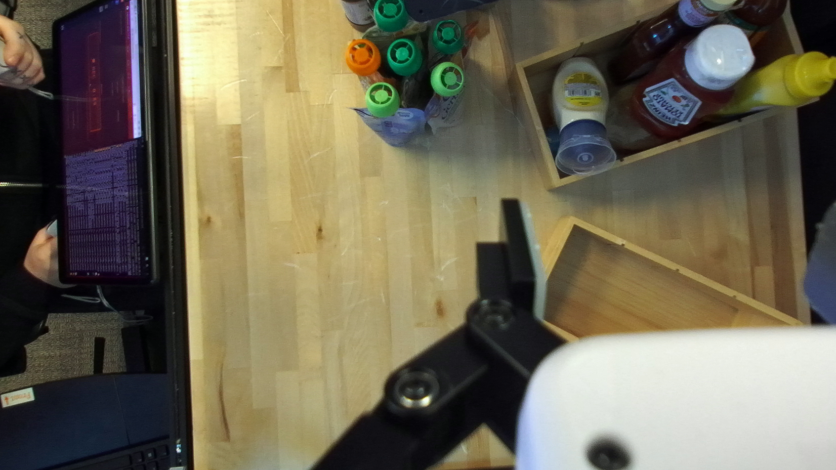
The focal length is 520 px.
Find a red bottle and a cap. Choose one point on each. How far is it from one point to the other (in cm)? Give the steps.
Red bottle: pixel (682, 93), depth ≈ 49.6 cm
Cap: pixel (718, 56), depth ≈ 44.3 cm
Gap across the image ≈ 2.1 cm
Depth gap = 49.6 - 44.3 = 5.3 cm
Distance = √(gap across the image² + depth gap²) = √(2.1² + 5.3²) = 5.7 cm
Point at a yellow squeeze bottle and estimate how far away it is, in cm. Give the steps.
Position in the image: (787, 83)
Edges: (774, 61), (781, 105)
Size in pixels = √((781 - 774)² + (105 - 61)²) = 45 px
Physical size ≈ 4.1 cm
Distance = focal length · physical size / size in pixels = 520 · 4.1 / 45 = 47.4 cm
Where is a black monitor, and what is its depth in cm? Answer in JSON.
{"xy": [102, 33], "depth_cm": 64.8}
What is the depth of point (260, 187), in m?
0.630
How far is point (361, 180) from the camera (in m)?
0.635
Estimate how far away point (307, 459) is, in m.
0.625
